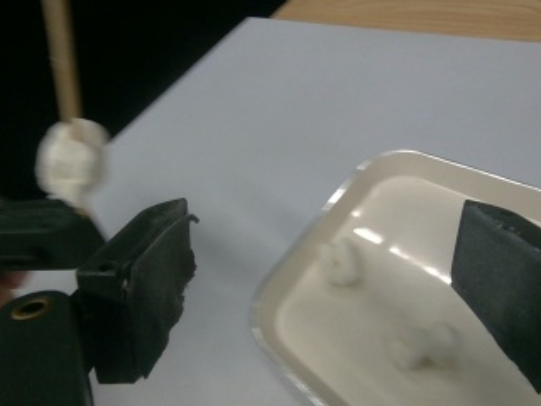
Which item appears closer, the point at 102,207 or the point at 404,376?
the point at 404,376

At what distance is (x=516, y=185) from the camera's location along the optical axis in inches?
7.36

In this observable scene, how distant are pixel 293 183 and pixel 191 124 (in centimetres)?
16.9

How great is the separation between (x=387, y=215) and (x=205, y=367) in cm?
14.6

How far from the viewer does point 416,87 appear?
11.38 inches

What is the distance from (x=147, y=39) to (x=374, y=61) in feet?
2.003

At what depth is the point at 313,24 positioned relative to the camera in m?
0.419

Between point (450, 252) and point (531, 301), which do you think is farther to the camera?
point (450, 252)

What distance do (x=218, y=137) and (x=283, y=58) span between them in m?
0.122

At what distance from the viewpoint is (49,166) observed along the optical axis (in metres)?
0.121

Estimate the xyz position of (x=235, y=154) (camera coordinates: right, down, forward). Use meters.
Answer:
(-0.031, -0.044, 0.335)

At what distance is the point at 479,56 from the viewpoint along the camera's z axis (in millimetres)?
280

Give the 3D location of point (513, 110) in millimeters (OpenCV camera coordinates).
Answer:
(162, -61, 237)

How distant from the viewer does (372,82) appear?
1.032 feet

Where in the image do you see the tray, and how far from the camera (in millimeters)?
(401, 161), 234 millimeters

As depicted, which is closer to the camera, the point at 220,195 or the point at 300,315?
the point at 300,315

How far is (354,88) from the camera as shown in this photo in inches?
12.61

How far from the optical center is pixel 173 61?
822 millimetres

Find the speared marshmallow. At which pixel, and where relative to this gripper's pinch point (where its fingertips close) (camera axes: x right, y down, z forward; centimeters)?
(73,164), offset (-7.6, -1.9, 0.6)
